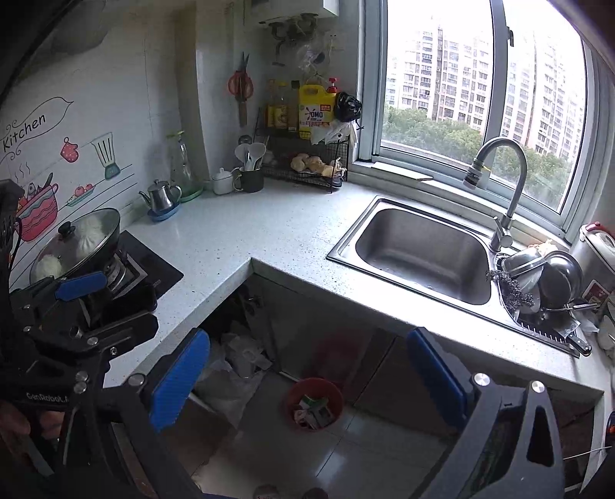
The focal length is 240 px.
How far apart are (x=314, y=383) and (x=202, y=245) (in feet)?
2.18

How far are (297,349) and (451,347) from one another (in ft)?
1.66

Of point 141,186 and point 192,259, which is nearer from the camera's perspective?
point 192,259

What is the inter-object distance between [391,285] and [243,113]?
0.77m

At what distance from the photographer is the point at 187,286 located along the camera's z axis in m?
0.46

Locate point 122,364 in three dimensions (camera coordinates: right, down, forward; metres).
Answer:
(-0.338, 0.188, 0.286)

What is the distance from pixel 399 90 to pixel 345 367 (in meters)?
0.97

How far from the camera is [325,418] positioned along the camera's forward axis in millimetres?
786

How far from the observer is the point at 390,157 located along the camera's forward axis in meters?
0.82

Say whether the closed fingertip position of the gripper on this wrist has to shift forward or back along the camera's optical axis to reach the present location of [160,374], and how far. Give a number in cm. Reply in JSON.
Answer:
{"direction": "back", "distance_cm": 4.8}

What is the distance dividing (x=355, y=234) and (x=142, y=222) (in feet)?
2.38

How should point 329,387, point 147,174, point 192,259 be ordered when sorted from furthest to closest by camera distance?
1. point 329,387
2. point 147,174
3. point 192,259

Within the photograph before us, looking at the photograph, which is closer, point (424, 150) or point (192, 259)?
point (192, 259)

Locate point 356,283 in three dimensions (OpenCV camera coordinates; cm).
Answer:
(9.6, 4.8, 47.4)

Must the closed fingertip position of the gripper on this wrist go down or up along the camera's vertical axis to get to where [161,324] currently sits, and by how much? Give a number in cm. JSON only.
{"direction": "down", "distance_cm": 8.7}

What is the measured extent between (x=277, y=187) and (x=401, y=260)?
1.732 ft

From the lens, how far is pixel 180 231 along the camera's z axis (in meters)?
0.62

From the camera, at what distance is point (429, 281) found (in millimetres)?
730

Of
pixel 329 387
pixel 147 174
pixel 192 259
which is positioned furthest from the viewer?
pixel 329 387

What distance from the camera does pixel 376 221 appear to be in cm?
71.1

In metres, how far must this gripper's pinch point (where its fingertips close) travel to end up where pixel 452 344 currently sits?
0.37

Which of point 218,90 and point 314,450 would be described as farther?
point 314,450

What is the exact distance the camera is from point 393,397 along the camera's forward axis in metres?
0.64

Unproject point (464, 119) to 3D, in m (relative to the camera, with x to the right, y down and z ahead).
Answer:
(0.559, -0.508, 0.587)

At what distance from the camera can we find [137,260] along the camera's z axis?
0.51 m

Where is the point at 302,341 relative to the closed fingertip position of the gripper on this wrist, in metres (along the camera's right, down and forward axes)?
(-0.023, 0.208, 0.541)

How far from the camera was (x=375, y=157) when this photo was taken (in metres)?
0.84
